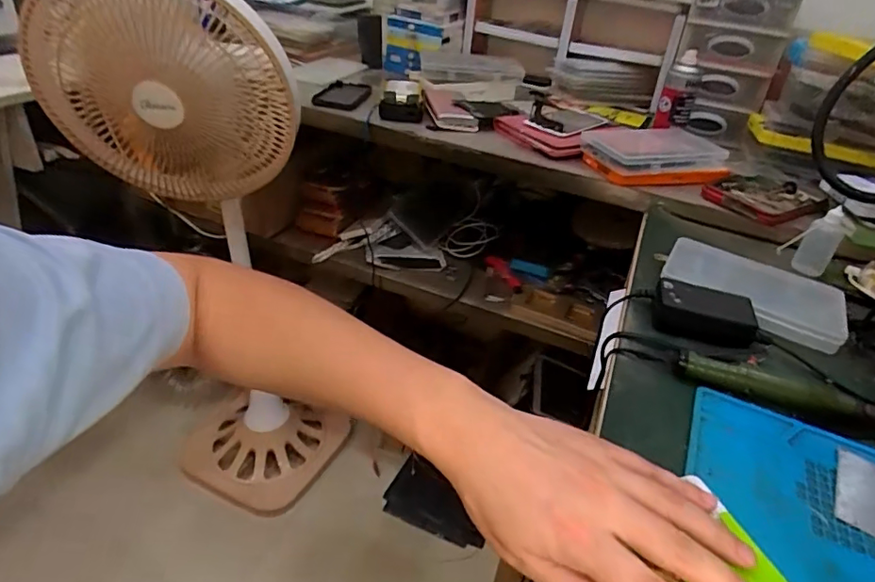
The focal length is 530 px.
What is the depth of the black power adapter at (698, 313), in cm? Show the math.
Opposite edges: (651, 302), (759, 328)
Physical size: about 10.2 cm
Size in the image = sqrt((759 - 651)^2 + (328 - 302)^2) = 111 px
Distance from the camera = focal length * physical size / size in the image = 530 * 10.2 / 111 = 48.7 cm
